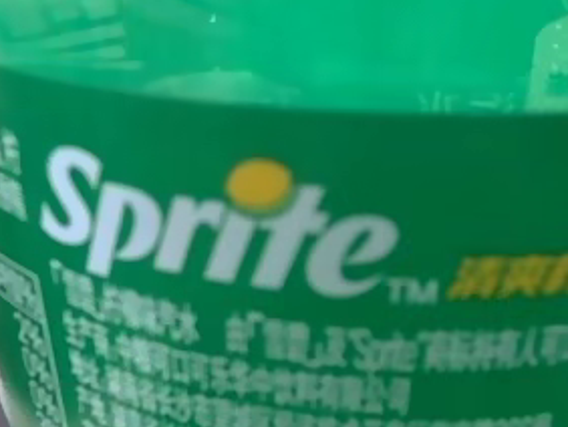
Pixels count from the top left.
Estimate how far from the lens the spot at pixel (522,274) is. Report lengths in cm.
5.3 centimeters
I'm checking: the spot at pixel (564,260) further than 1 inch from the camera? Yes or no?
Yes
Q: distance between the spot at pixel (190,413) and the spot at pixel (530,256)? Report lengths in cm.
2.5 centimeters
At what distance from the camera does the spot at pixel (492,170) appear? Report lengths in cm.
4.9 centimeters
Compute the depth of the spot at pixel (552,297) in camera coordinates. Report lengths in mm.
54 millimeters
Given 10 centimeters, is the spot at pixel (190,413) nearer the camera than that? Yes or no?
Yes
